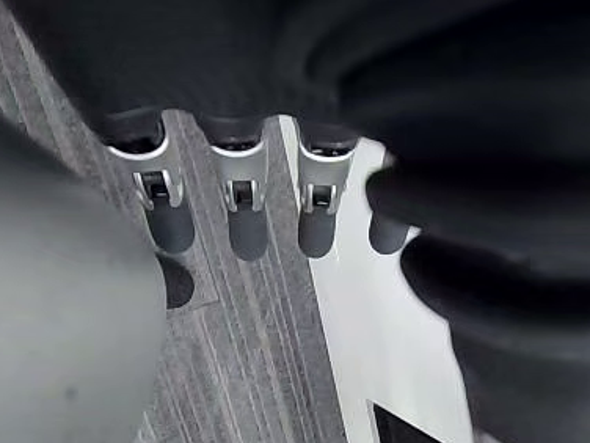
(1) Judging by depth only, is the spot at pixel (501,391) nearer to the viewer than the spot at pixel (90,96)? True or false?
Solution: True
(2) Between the spot at pixel (360,379) and the spot at pixel (44,406), which is nearer the lens?
Solution: spot at pixel (44,406)
(3) which is nearer, the spot at pixel (196,373) or the spot at pixel (10,343)
Solution: spot at pixel (10,343)
(4) Determine whether the spot at pixel (410,256) is located at a distance greater than 6in from the camera. True or false?
Solution: False
